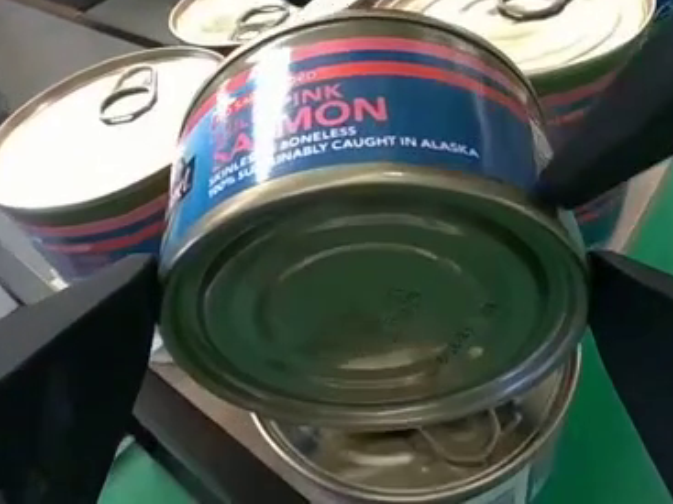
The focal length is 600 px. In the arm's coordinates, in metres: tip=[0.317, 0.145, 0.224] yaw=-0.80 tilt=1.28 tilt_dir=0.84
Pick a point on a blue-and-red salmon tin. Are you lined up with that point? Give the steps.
Blue-and-red salmon tin: pixel (373, 158)
Spot straight below the gripper: (378, 282)
Offset right in the picture ≈ 0.004 m
Offset up in the picture ≈ -0.007 m (measured parallel to the ground, though from here the point appears above the landing spot)
Picture right, in the arm's axes = (cos(yaw), sin(yaw)) = (cos(-0.80), sin(-0.80)) = (0.697, -0.717)
Picture up, in the arm's axes = (-sin(yaw), cos(yaw)) = (0.717, 0.697)
Move = offset right · picture right + offset up · picture up = 0.004 · (0.697, -0.717) + (-0.007) · (0.717, 0.697) = (-0.002, -0.008) m
New position = tip + move = (0.317, 0.145) + (-0.002, -0.008) = (0.315, 0.137) m
Distance to move = √((-0.002)² + (-0.008)²) = 0.008 m
Lined up (within 0.02 m)? 0.008 < 0.02, so yes
